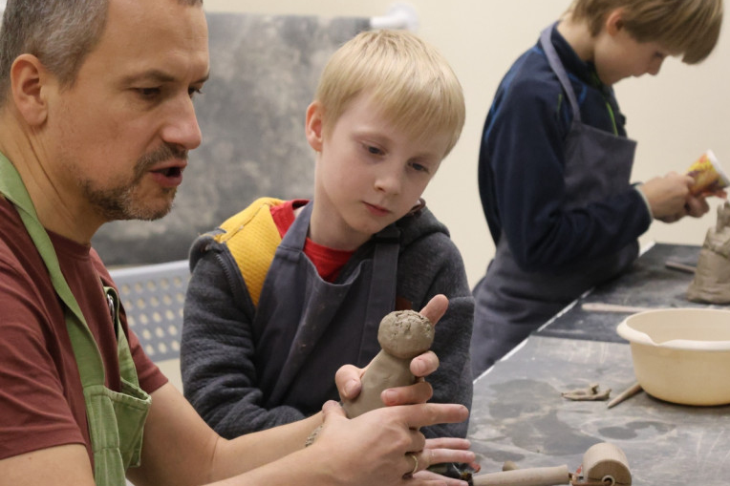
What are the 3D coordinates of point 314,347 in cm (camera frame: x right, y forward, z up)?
(-8, 161, -17)

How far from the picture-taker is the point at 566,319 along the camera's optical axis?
7.68 feet

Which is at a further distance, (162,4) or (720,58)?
(720,58)

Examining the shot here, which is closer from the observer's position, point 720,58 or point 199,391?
point 199,391

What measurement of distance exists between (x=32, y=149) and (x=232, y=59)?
2.38 m

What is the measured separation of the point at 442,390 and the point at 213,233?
456mm

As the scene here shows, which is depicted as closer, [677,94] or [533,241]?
[533,241]

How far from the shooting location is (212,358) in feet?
5.10

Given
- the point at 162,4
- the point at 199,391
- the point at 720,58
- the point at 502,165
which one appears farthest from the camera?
the point at 720,58

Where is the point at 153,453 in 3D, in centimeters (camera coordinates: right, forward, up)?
(-30, 139, -30)

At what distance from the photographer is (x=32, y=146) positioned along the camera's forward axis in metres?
1.13

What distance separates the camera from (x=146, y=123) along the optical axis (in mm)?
1114

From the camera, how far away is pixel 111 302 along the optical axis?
1322mm

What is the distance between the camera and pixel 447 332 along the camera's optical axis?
1.59 metres

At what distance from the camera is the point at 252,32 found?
345 cm

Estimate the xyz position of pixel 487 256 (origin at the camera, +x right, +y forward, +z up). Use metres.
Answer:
(0.48, 3.84, -0.05)

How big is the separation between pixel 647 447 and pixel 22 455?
1.05 metres

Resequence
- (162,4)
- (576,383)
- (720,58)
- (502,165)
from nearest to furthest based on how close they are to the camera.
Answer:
(162,4), (576,383), (502,165), (720,58)

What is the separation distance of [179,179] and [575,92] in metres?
1.51

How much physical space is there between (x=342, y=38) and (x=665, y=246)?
133 centimetres

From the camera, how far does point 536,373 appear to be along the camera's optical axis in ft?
6.50

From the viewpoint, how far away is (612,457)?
1394 millimetres

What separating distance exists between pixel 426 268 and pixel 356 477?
0.58m
